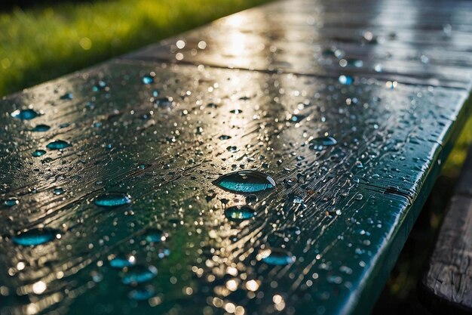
[INFO] the raised water bead at (245, 181) size along longest axis: 18 millimetres.
